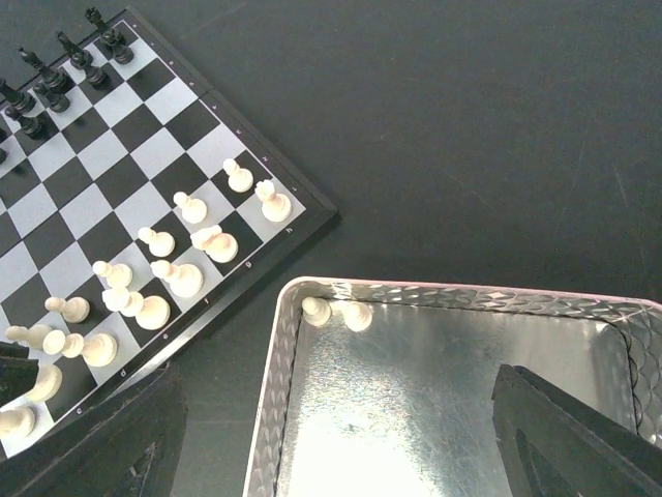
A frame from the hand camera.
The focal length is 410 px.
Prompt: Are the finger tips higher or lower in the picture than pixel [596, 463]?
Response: higher

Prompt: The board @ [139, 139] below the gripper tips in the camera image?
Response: no

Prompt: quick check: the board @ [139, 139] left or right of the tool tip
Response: left

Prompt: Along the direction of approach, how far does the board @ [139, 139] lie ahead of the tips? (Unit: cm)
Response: 22.3

